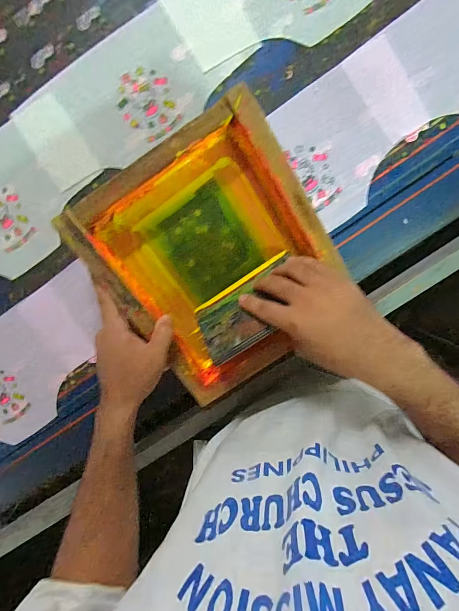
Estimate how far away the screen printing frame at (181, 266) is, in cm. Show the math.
Endpoints: (146, 154), (289, 352)
Real span ≈ 29.4 cm
Span in the image = √((289 - 146)² + (352 - 154)²) = 244 px
Focal length ≈ 330 px
Distance from the camera = focal length × real span / span in the image = 330 × 29.4 / 244 = 39.8 cm
